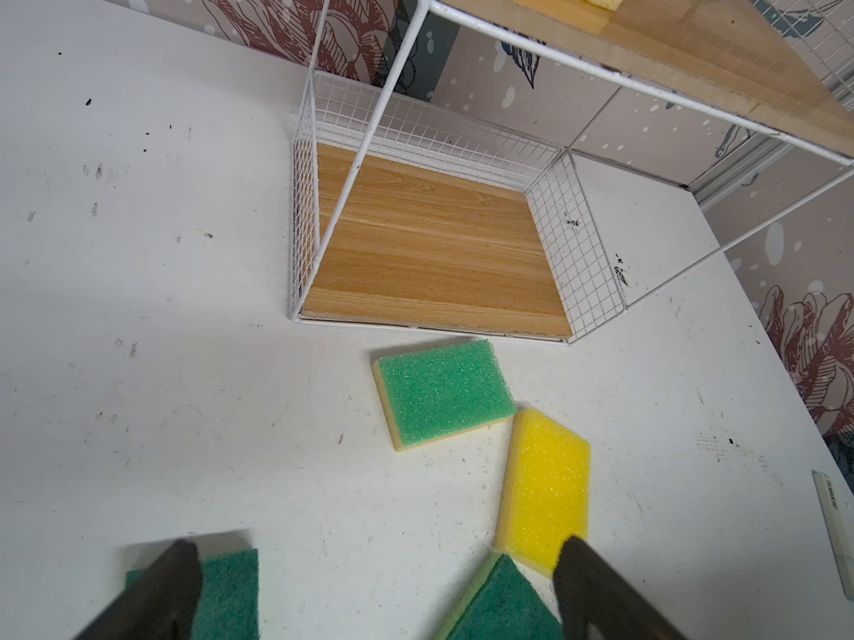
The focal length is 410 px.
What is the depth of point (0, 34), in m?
0.36
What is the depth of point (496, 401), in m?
0.36
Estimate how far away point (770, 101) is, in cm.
21.2
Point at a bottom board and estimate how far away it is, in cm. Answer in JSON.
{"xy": [436, 254], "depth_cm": 41.8}
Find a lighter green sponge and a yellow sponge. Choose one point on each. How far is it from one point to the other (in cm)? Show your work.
Lighter green sponge: pixel (445, 392), depth ≈ 34.3 cm
Yellow sponge: pixel (546, 478), depth ≈ 34.1 cm
Offset across the image ≈ 10.7 cm
Depth offset = 34.3 - 34.1 = 0.2 cm
Distance = √(offset across the image² + depth offset²) = √(10.7² + 0.2²) = 10.7 cm
